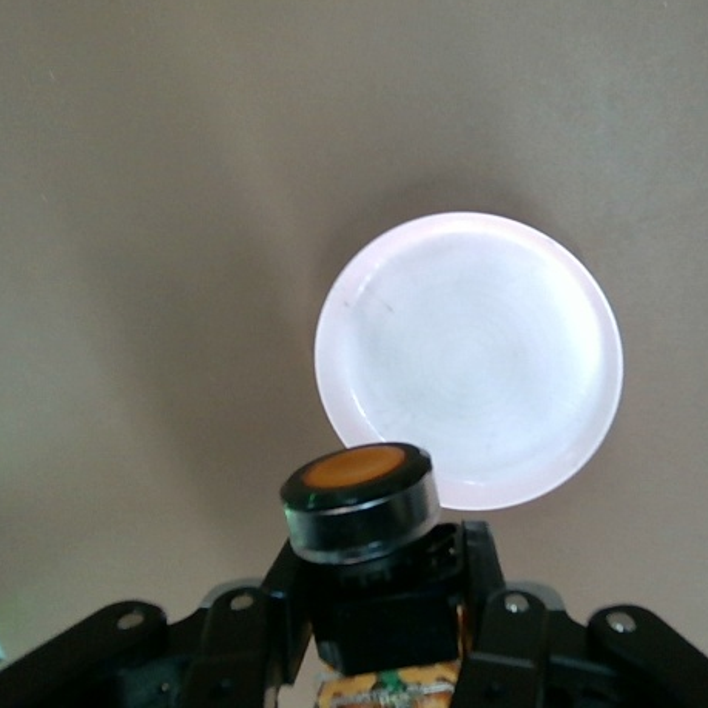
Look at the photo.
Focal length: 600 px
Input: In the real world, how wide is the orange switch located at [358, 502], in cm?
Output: Looks like 3.4 cm.
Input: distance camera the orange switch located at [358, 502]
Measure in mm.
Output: About 125 mm.
